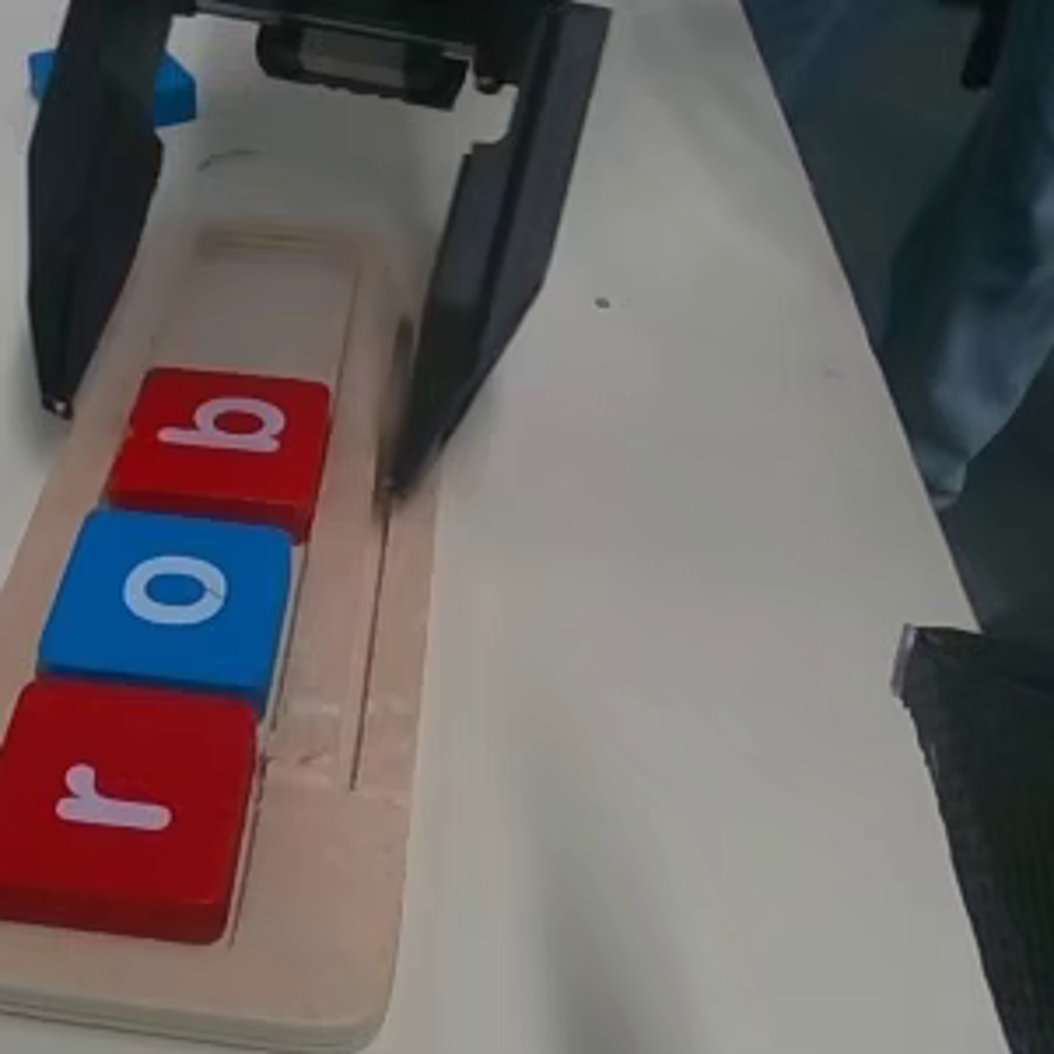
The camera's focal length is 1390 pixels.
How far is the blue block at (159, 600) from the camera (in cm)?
19.2
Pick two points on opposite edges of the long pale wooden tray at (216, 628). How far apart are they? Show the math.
Physical span ≈ 6.2 cm
Edge pixels: (0, 597), (422, 659)
Span in the image = √((422 - 0)² + (659 - 597)²) = 427 px
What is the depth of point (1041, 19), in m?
0.923
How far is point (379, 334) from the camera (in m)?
0.253
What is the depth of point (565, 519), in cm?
22.5
